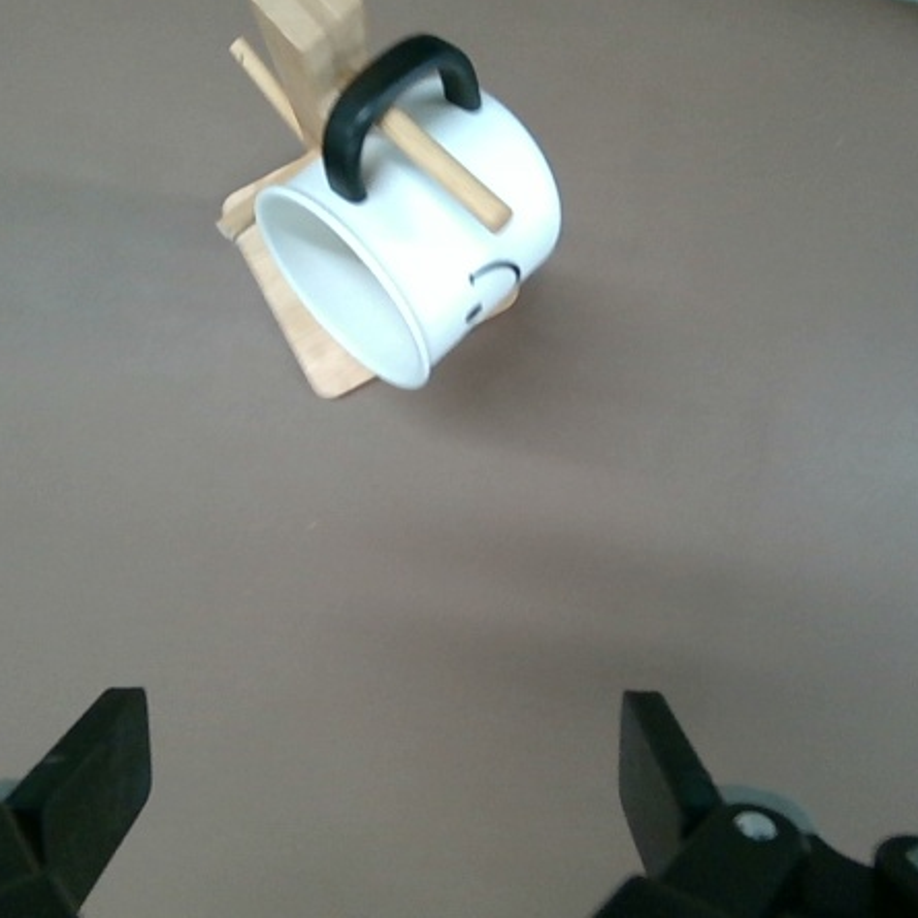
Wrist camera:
(1) How far does the arm still need to advance before the fingertips are even with the cup @ <413, 238>? Use meters. Roughly is fine. Digits only.
Solution: 0.12
(2) what's the in-plane offset to the cup @ <413, 238> from the tool tip's line
Use meters. Roughly is fine.
Solution: 0.00 to the right; 0.12 up
